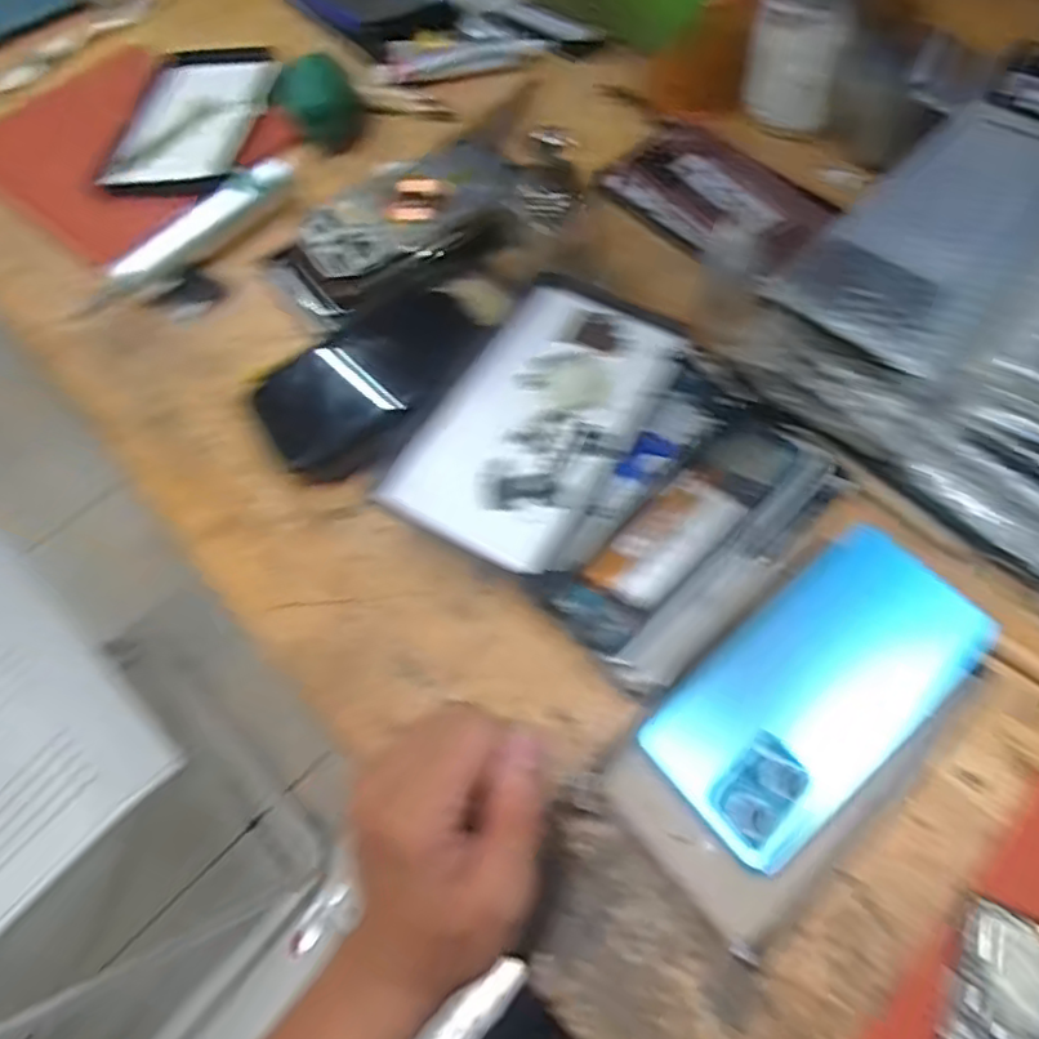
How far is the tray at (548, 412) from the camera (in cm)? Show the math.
Edge pixels: (618, 304), (456, 546)
True size across the view ~ 16.7 cm
Apparent size = sqrt((618 - 456)**2 + (546 - 304)**2) = 291 px
Focal length ~ 830 px
Distance = focal length * true size / apparent size = 830 * 16.7 / 291 = 47.6 cm
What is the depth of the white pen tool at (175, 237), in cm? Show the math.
Edge pixels: (79, 318), (292, 162)
True size across the view ~ 19.5 cm
Apparent size = sqrt((292 - 79)**2 + (318 - 162)**2) = 264 px
Distance = focal length * true size / apparent size = 830 * 19.5 / 264 = 61.3 cm
